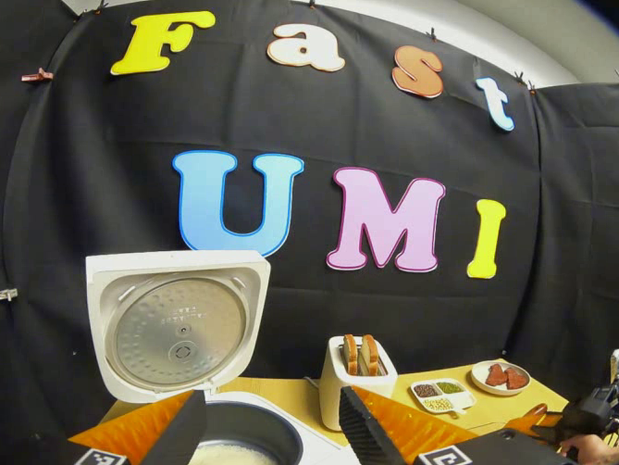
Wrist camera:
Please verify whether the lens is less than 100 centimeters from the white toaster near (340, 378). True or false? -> true
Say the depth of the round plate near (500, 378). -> 66.0 centimeters
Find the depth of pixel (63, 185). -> 58.6 centimeters
